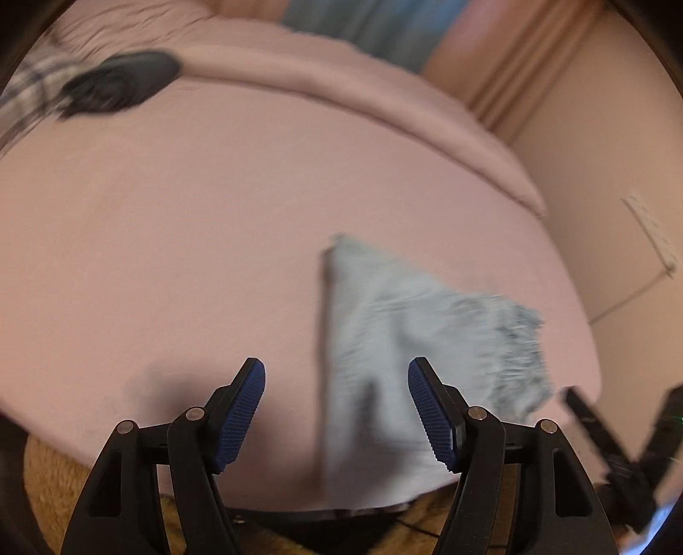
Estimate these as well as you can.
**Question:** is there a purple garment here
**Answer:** No

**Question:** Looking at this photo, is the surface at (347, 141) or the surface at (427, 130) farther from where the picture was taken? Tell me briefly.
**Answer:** Probably the surface at (427, 130).

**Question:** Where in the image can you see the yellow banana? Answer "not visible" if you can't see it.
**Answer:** not visible

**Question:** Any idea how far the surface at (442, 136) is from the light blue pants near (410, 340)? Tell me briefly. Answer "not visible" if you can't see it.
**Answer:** Estimated: 615 millimeters.

